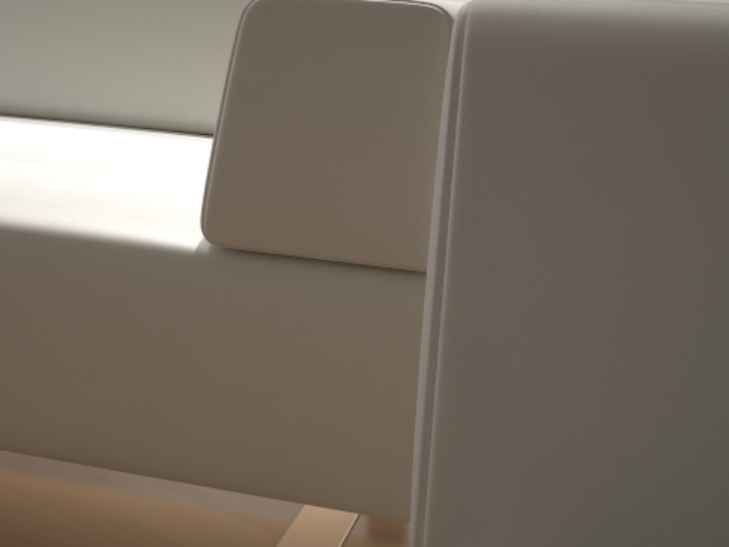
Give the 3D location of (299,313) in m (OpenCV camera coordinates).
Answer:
(-0.05, 0.03, 1.03)

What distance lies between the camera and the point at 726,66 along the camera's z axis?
44cm

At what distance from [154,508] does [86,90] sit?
0.52 meters

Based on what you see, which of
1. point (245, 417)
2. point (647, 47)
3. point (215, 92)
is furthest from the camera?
point (215, 92)

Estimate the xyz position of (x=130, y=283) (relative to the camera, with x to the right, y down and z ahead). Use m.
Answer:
(-0.18, 0.01, 1.05)

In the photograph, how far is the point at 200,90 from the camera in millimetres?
1636

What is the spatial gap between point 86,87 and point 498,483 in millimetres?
1308

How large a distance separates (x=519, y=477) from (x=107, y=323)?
0.65m

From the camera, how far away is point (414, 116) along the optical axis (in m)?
0.98

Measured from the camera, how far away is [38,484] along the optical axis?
1557 millimetres

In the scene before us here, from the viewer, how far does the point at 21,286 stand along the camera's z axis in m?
1.07

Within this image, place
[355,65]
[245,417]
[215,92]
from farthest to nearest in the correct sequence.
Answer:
[215,92] > [245,417] > [355,65]

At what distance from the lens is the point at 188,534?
147 centimetres

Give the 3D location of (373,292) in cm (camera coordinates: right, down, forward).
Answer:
(1, 1, 102)

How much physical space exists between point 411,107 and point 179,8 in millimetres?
743

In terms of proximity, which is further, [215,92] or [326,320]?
[215,92]

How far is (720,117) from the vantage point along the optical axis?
44 cm

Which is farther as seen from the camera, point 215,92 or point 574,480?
point 215,92

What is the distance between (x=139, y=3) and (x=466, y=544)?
4.27ft

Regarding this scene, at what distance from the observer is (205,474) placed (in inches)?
42.0

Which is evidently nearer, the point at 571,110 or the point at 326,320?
the point at 571,110

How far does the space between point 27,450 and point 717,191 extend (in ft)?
2.57

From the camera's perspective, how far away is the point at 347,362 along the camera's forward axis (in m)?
1.02
